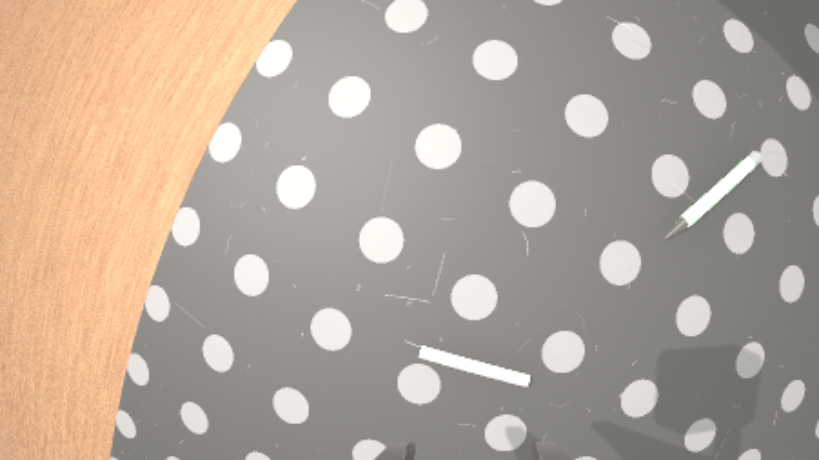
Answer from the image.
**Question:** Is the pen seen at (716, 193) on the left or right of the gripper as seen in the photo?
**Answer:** right

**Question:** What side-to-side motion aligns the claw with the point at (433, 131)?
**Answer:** left by 2.1 cm

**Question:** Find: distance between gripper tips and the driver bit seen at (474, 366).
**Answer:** around 8.9 cm

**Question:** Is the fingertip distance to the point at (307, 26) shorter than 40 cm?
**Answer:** yes

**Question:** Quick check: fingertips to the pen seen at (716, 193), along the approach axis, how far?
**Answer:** around 9.0 cm

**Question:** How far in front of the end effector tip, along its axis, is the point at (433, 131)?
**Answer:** around 9.9 cm

